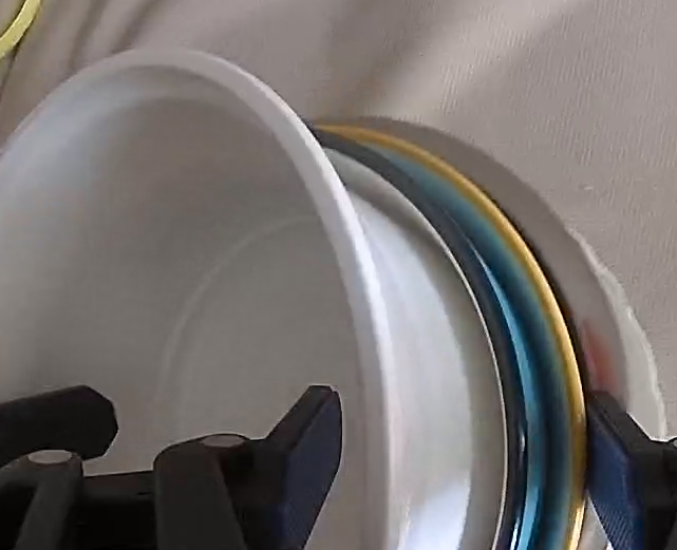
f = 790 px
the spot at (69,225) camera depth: 16.9 centimetres.
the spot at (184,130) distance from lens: 15.7 centimetres.
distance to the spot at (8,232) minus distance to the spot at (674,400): -7.0 centimetres.
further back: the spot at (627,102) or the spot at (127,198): The spot at (627,102).
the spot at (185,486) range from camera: 8.8 centimetres.
